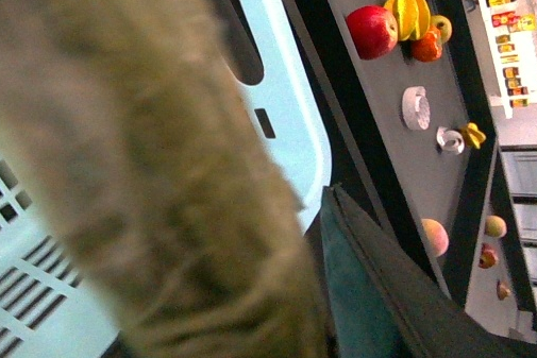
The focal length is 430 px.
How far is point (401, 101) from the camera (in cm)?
96.6
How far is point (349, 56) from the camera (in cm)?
63.8
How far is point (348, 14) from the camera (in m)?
0.800
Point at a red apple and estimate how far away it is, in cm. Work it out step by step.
Location: (371, 23)
Edge pixels: (366, 7), (382, 54)
Size in the image = √((382 − 366)² + (54 − 7)²) = 50 px
Actual size ≈ 8.8 cm
Distance = focal length × actual size / size in the image = 430 × 8.8 / 50 = 75.7 cm
